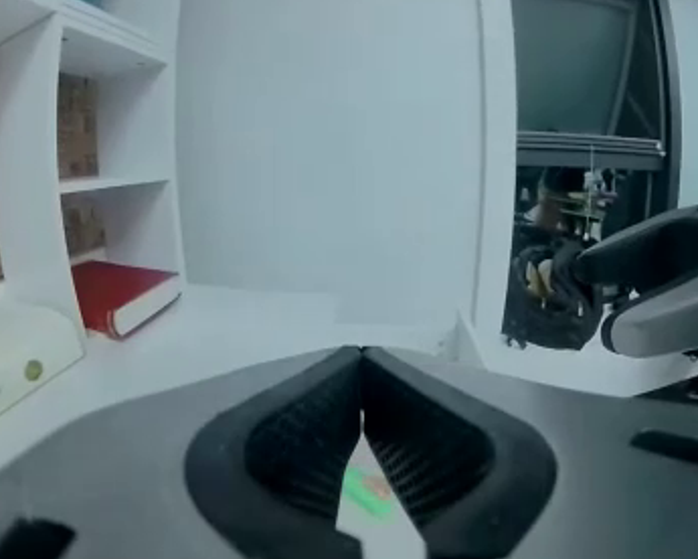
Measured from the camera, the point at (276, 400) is 7.5 cm away.
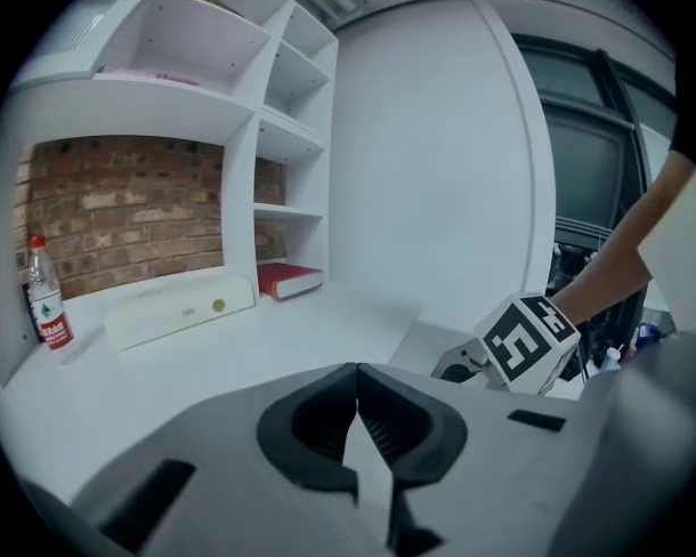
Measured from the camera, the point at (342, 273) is 98.0 cm away.
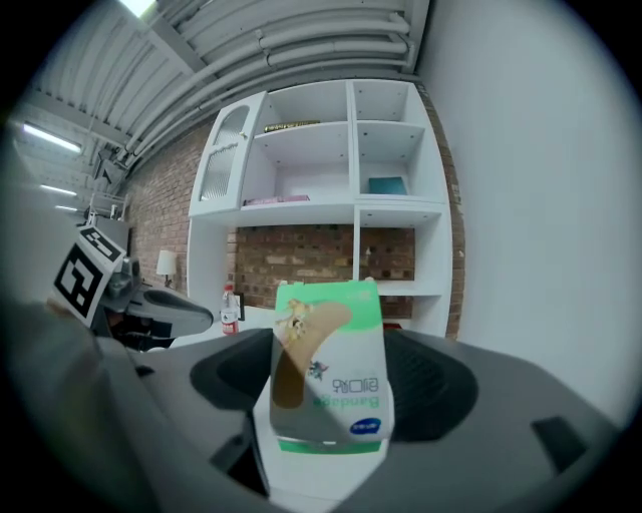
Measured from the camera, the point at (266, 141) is 53.4 cm away.
